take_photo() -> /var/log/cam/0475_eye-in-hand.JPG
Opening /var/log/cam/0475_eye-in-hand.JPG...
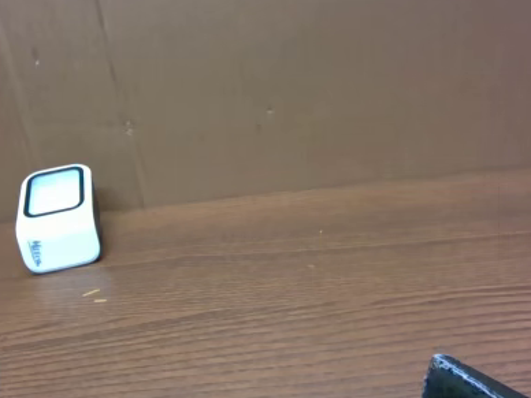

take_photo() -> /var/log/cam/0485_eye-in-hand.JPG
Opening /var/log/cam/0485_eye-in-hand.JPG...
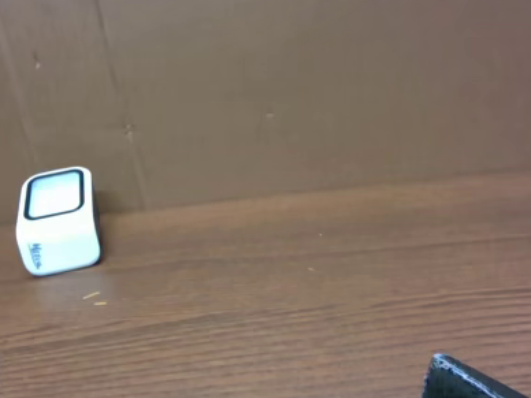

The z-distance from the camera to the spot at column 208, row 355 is 14 in.
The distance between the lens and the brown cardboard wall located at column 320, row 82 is 23 in.
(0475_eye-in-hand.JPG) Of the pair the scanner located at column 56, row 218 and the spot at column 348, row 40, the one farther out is the spot at column 348, row 40.
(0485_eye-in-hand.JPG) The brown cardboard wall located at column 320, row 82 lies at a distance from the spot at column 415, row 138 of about 6 in.
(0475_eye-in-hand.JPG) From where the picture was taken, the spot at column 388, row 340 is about 14 in away.
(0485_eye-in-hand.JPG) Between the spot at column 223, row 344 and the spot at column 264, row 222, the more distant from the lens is the spot at column 264, row 222.
